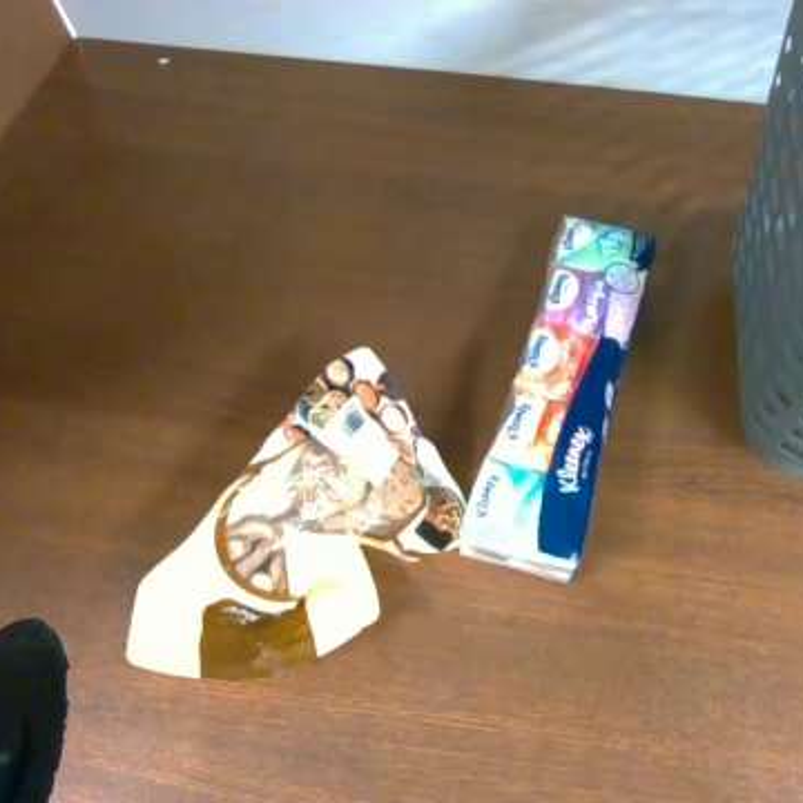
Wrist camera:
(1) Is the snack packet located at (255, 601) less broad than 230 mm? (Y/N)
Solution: Y
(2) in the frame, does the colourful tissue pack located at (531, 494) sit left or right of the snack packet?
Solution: right
